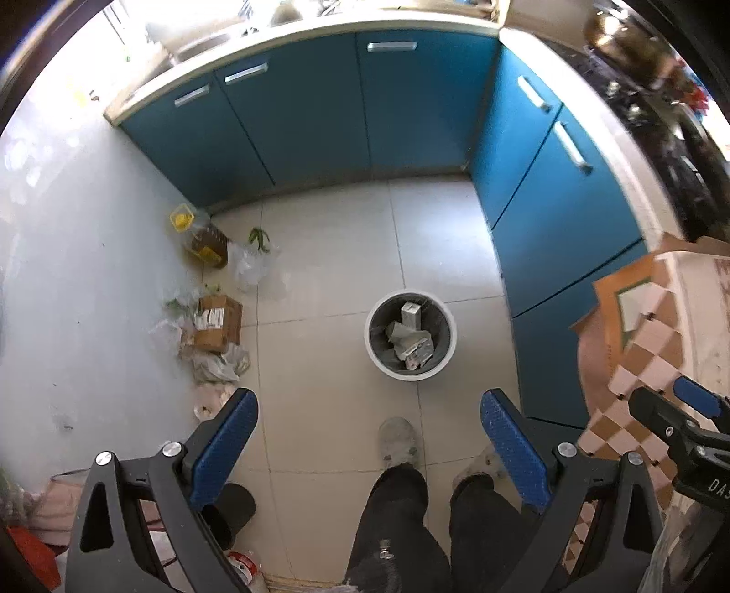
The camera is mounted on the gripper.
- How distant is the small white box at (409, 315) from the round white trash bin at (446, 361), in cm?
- 17.0 cm
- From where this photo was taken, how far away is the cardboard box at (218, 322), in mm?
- 901 mm
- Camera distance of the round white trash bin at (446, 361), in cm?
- 69.3 cm
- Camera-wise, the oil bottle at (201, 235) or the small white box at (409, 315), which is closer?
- The small white box
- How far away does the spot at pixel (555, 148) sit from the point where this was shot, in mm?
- 434 mm
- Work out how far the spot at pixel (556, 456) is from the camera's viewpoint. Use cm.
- 6.3 cm
